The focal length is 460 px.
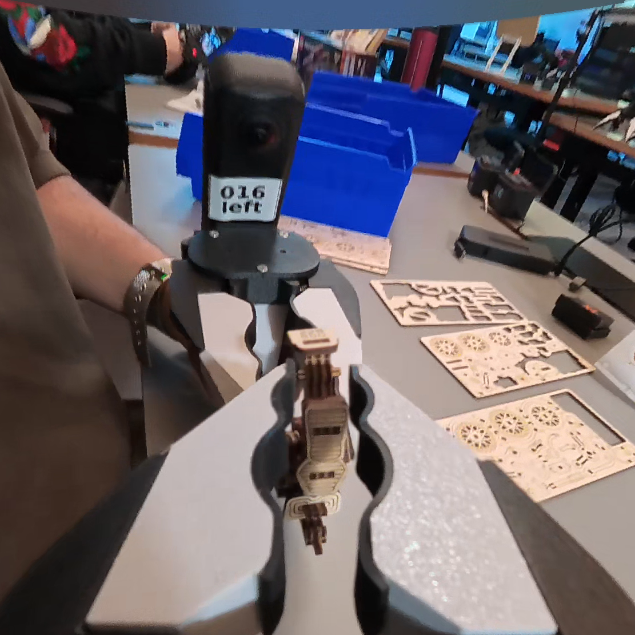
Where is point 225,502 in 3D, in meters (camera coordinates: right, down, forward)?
(-0.017, 0.033, 0.078)

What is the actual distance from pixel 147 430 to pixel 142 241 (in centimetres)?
14.7

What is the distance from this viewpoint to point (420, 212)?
0.787 m

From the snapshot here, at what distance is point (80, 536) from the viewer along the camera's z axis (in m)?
0.071

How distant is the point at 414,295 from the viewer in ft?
1.764

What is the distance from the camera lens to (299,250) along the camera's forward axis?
27.3cm

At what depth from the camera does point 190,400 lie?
336 millimetres

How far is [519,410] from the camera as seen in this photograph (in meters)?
0.386

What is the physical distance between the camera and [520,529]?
7.2 centimetres

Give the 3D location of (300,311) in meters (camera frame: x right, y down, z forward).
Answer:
(-0.009, -0.001, 0.231)

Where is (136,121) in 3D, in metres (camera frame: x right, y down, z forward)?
(-0.310, -0.323, 0.877)

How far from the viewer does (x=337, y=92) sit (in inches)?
41.05

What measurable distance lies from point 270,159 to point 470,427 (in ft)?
0.798

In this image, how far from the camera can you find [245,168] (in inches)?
9.97
